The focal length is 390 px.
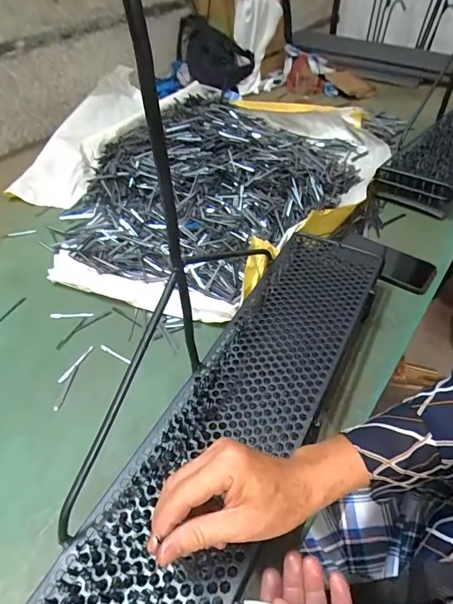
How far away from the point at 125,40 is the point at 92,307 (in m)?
0.974

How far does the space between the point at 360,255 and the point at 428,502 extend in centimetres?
33.8

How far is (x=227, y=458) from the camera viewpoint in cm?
27.4

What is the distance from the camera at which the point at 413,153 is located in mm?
785

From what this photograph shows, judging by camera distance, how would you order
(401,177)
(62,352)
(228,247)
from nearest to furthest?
1. (62,352)
2. (228,247)
3. (401,177)

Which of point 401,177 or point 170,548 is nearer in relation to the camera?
point 170,548

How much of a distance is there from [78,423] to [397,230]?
64.7 centimetres

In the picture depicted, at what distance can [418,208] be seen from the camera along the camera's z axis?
2.567 ft

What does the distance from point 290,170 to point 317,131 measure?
31.2 cm

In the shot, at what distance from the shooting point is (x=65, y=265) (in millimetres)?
686

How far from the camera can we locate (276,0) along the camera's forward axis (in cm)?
123.9

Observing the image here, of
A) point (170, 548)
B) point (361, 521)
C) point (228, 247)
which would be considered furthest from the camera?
point (228, 247)

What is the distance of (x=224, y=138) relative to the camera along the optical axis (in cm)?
82.6

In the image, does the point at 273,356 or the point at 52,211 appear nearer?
the point at 273,356

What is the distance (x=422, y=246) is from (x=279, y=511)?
59.8 cm

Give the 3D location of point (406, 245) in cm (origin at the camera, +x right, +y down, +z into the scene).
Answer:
(33.1, -10.3, 70.9)

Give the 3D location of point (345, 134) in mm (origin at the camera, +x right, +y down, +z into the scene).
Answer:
(311, -438, 1009)

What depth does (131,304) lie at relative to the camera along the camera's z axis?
620mm

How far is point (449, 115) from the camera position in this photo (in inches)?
35.66

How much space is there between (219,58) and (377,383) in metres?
1.251

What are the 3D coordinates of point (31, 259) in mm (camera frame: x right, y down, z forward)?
(-361, -78, 716)

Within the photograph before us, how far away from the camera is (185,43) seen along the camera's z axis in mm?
1384

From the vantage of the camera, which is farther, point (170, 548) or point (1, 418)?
point (1, 418)
